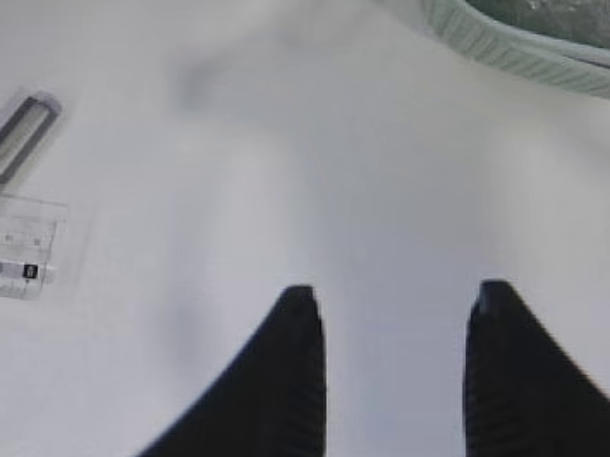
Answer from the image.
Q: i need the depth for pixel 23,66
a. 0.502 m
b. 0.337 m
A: b
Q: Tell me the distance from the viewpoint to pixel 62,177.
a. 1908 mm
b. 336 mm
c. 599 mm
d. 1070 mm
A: b
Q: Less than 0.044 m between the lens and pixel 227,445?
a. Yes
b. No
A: b
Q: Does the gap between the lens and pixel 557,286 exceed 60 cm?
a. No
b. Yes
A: a
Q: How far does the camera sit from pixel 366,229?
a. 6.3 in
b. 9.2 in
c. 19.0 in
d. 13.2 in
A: d
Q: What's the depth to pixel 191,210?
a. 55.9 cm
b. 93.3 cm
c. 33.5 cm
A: c
